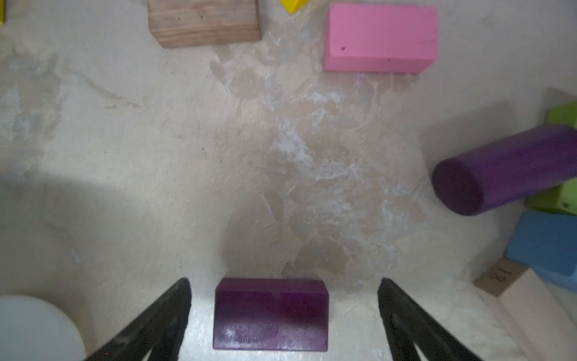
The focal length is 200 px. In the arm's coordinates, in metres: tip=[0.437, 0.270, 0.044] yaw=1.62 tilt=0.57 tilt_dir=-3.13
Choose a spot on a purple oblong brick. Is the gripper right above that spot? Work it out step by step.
Purple oblong brick: pixel (271, 313)
Where the gripper would land: (285, 284)
Gap right in the image ≈ -0.008 m
Gap up in the image ≈ -0.013 m
Image right, in the arm's axes = (cos(yaw), sin(yaw)) = (cos(1.62), sin(1.62)) = (-0.049, 0.999)
Image up, in the arm's axes = (-sin(yaw), cos(yaw)) = (-0.999, -0.049)
Move = gap right × image right + gap up × image up = -0.008 × (-0.049, 0.999) + (-0.013) × (-0.999, -0.049) = (0.013, -0.007) m
Goal = tip + move = (0.437, 0.270) + (0.013, -0.007) = (0.450, 0.263) m
Length of the move = √(0.013² + (-0.007)²) = 0.015 m
Lined up (within 0.02 m)? 0.015 < 0.02, so yes
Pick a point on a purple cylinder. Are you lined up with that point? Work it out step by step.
Purple cylinder: pixel (505, 169)
Where the gripper would land: (285, 284)
Gap right in the image ≈ 0.104 m
Gap up in the image ≈ 0.055 m
Image right, in the arm's axes = (cos(yaw), sin(yaw)) = (cos(1.62), sin(1.62)) = (-0.049, 0.999)
Image up, in the arm's axes = (-sin(yaw), cos(yaw)) = (-0.999, -0.049)
Move = gap right × image right + gap up × image up = 0.104 × (-0.049, 0.999) + 0.055 × (-0.999, -0.049) = (-0.060, 0.101) m
Goal = tip + move = (0.437, 0.270) + (-0.060, 0.101) = (0.377, 0.371) m
Length of the move = √((-0.060)² + 0.101²) = 0.117 m
Lined up (within 0.02 m)? 0.117 ≥ 0.02, so no
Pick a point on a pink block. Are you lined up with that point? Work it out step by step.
Pink block: pixel (379, 37)
Where the gripper would land: (285, 284)
Gap right in the image ≈ 0.050 m
Gap up in the image ≈ 0.124 m
Image right, in the arm's axes = (cos(yaw), sin(yaw)) = (cos(1.62), sin(1.62)) = (-0.049, 0.999)
Image up, in the arm's axes = (-sin(yaw), cos(yaw)) = (-0.999, -0.049)
Move = gap right × image right + gap up × image up = 0.050 × (-0.049, 0.999) + 0.124 × (-0.999, -0.049) = (-0.126, 0.044) m
Goal = tip + move = (0.437, 0.270) + (-0.126, 0.044) = (0.311, 0.314) m
Length of the move = √((-0.126)² + 0.044²) = 0.133 m
Lined up (within 0.02 m)? 0.133 ≥ 0.02, so no
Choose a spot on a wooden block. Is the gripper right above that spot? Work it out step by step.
Wooden block: pixel (204, 23)
Where the gripper would land: (285, 284)
Gap right in the image ≈ -0.046 m
Gap up in the image ≈ 0.130 m
Image right, in the arm's axes = (cos(yaw), sin(yaw)) = (cos(1.62), sin(1.62)) = (-0.049, 0.999)
Image up, in the arm's axes = (-sin(yaw), cos(yaw)) = (-0.999, -0.049)
Move = gap right × image right + gap up × image up = -0.046 × (-0.049, 0.999) + 0.130 × (-0.999, -0.049) = (-0.128, -0.052) m
Goal = tip + move = (0.437, 0.270) + (-0.128, -0.052) = (0.309, 0.218) m
Length of the move = √((-0.128)² + (-0.052)²) = 0.138 m
Lined up (within 0.02 m)? 0.138 ≥ 0.02, so no
